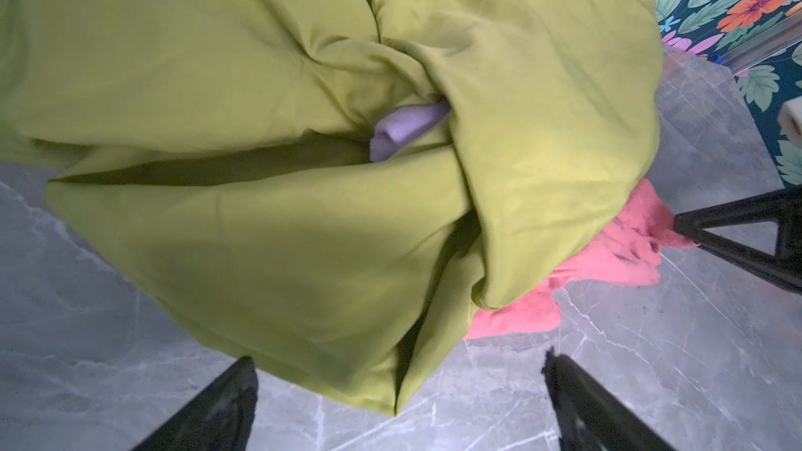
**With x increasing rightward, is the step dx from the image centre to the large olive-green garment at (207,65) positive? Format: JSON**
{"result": "no"}

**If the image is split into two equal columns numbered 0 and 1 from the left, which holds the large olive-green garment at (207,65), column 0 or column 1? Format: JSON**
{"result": "column 0"}

